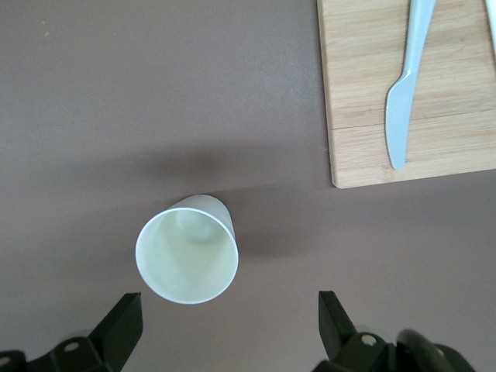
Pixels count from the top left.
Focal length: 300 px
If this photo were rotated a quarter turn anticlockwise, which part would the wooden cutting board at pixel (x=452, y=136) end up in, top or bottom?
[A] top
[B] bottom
A
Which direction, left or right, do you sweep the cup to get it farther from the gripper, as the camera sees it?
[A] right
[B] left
B
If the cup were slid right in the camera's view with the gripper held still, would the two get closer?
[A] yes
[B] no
A
